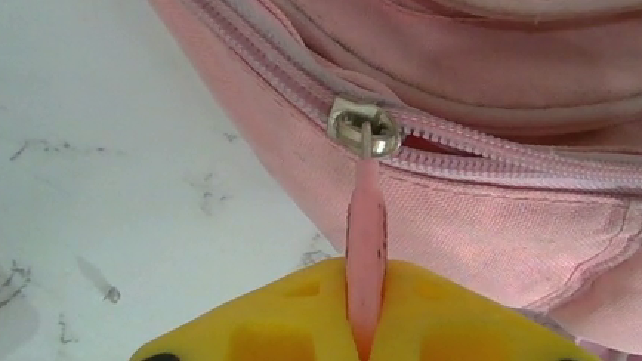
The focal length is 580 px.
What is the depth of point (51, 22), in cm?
17.1
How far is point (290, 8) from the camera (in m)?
0.13
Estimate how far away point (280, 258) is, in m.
0.18
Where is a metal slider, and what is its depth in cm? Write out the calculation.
Pixel: (366, 127)
Edges: (327, 121), (402, 139)
Size in the image = sqrt((402 - 327)**2 + (139 - 121)**2) = 77 px
Real size ~ 1.3 cm
Distance from the camera = focal length * real size / size in the image = 580 * 1.3 / 77 = 9.8 cm
